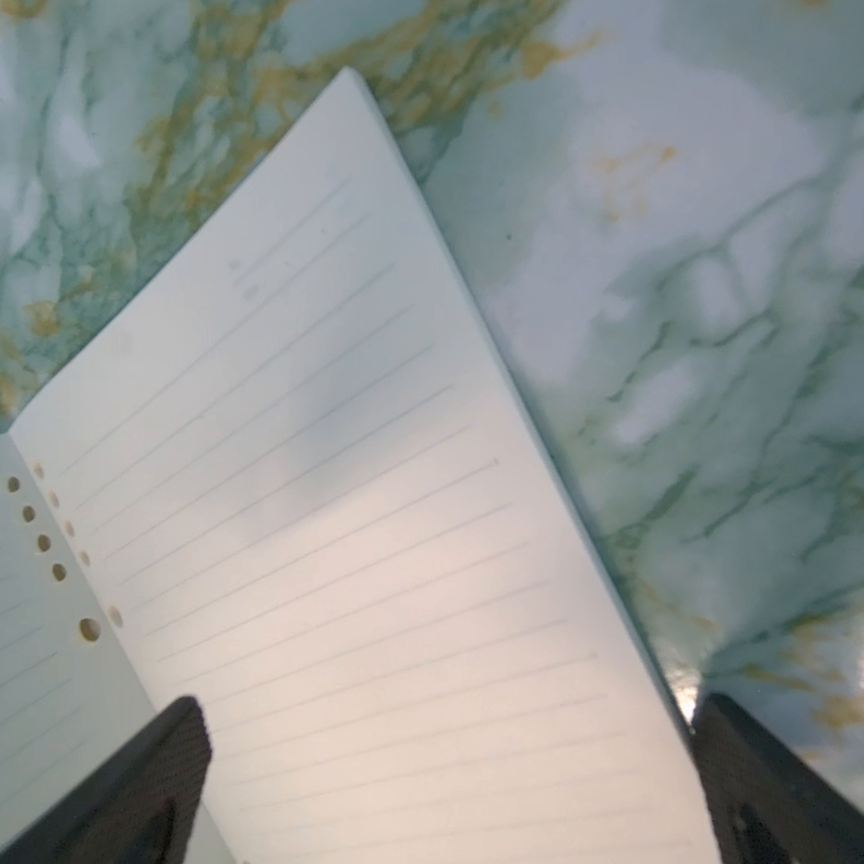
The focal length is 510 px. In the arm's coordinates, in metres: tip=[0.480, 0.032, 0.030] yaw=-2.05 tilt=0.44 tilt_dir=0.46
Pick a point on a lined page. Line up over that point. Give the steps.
Lined page: at (285, 447)
Spot straight below the gripper: (465, 663)
Gap right in the image ≈ -0.044 m
Gap up in the image ≈ 0.042 m
Image right, in the arm's axes = (cos(yaw), sin(yaw)) = (cos(-2.05), sin(-2.05)) = (-0.461, -0.887)
Image up, in the arm's axes = (-sin(yaw), cos(yaw)) = (0.887, -0.461)
Move = gap right * image right + gap up * image up = -0.044 * (-0.461, -0.887) + 0.042 * (0.887, -0.461) = (0.058, 0.020) m
New position = tip + move = (0.480, 0.032) + (0.058, 0.020) = (0.538, 0.052) m
Length of the move = sqrt(0.058^2 + 0.020^2) = 0.061 m
Lined up already (within 0.02 m)? 0.061 >= 0.02, so no
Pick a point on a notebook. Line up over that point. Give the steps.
Notebook: at (265, 519)
Spot straight below the gripper: (465, 663)
Gap right in the image ≈ -0.051 m
Gap up in the image ≈ 0.025 m
Image right, in the arm's axes = (cos(yaw), sin(yaw)) = (cos(-2.05), sin(-2.05)) = (-0.461, -0.887)
Image up, in the arm's axes = (-sin(yaw), cos(yaw)) = (0.887, -0.461)
Move = gap right * image right + gap up * image up = -0.051 * (-0.461, -0.887) + 0.025 * (0.887, -0.461) = (0.046, 0.034) m
New position = tip + move = (0.480, 0.032) + (0.046, 0.034) = (0.526, 0.066) m
Length of the move = sqrt(0.046^2 + 0.034^2) = 0.057 m
Lined up already (within 0.02 m)? 0.057 >= 0.02, so no
